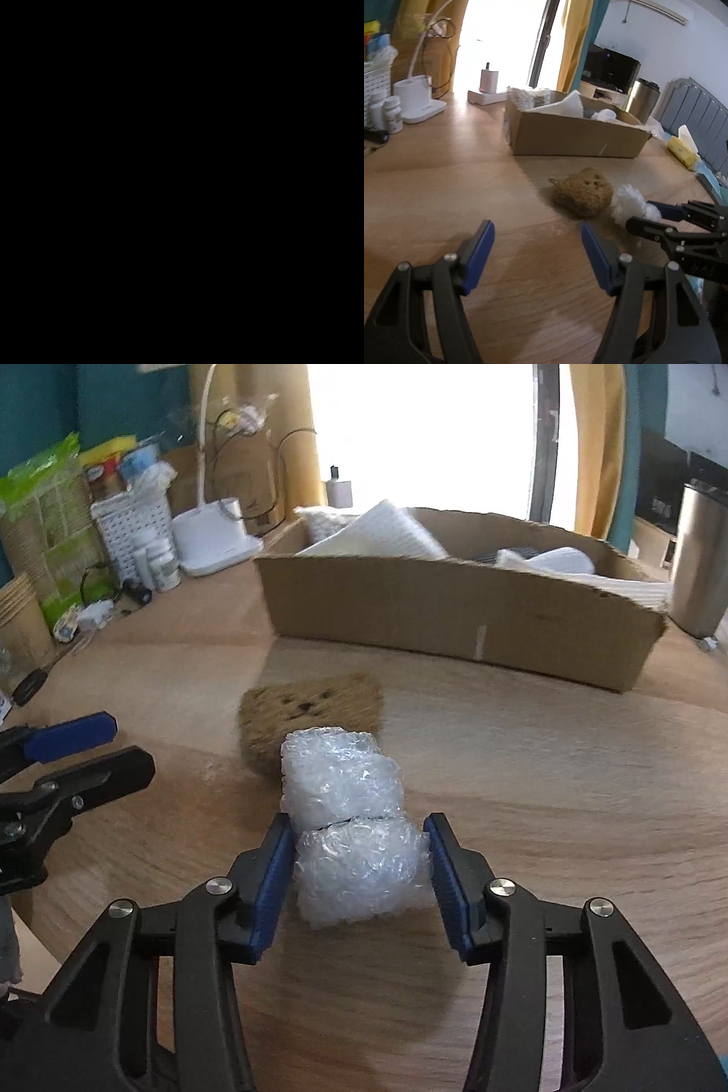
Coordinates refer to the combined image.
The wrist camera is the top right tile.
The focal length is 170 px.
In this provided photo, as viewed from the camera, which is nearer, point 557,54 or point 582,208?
point 582,208

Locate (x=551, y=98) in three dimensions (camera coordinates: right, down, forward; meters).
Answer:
(0.011, -0.151, 0.288)

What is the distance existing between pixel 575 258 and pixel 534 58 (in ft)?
4.38

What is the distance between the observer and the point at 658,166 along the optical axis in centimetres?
33.3

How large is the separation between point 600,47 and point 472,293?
2.03 meters

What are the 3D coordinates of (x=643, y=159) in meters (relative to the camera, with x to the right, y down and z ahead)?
(0.218, -0.049, 0.335)

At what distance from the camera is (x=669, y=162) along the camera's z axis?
14.94 inches

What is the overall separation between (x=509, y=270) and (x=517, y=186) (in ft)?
0.31

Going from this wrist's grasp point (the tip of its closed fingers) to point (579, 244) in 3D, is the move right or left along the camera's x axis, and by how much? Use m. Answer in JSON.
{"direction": "right", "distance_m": 0.040}

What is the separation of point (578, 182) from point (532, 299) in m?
0.12

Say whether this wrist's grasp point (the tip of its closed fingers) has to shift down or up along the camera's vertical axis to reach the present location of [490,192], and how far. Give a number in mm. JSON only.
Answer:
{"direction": "up", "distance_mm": 23}

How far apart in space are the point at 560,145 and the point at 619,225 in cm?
13.1

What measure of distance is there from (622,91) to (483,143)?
1.88m

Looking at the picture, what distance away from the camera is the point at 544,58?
41.83 inches

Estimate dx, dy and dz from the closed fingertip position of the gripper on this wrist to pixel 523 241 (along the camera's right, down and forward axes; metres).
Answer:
(-0.012, 0.018, 0.012)

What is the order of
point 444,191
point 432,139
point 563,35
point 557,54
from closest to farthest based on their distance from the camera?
point 444,191 → point 432,139 → point 563,35 → point 557,54

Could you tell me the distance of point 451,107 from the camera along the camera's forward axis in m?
0.31

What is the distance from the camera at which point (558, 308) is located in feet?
0.34

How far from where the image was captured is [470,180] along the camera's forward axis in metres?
0.18

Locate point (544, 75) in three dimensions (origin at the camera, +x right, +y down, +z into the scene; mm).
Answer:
(1, -816, 1146)

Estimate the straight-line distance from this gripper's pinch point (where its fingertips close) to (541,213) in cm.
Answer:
4.0

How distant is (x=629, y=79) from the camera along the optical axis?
1462mm

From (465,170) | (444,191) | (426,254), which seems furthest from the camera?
(465,170)

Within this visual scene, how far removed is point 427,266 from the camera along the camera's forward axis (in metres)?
0.07

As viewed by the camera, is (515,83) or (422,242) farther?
(515,83)

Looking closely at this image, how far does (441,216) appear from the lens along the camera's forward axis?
0.13m

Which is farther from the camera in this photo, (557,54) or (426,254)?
(557,54)
